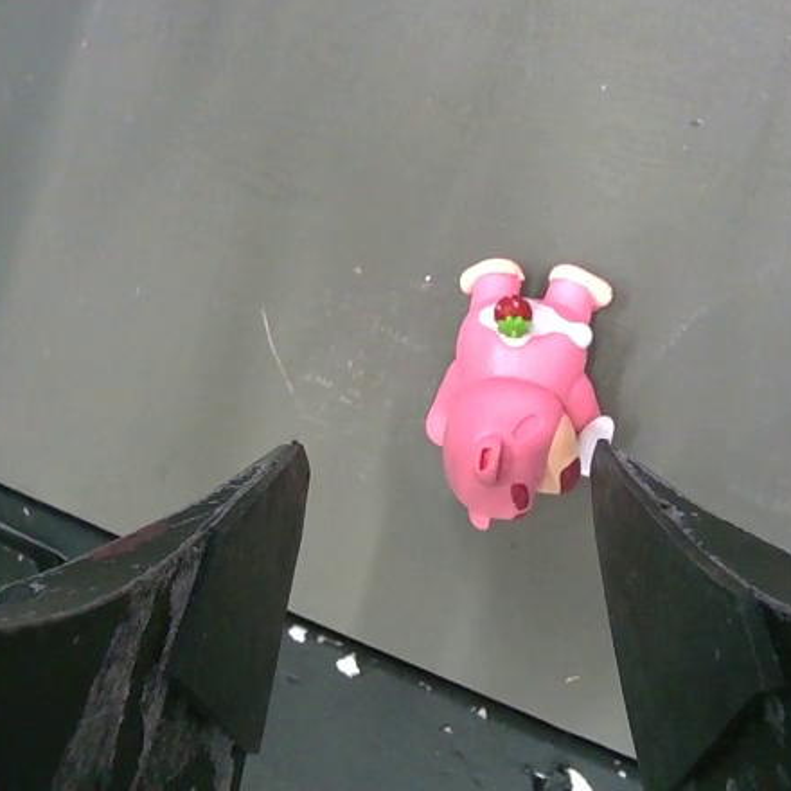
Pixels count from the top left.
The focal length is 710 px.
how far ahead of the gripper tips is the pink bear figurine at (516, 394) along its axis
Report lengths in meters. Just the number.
0.017
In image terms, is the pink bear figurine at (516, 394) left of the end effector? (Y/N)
N
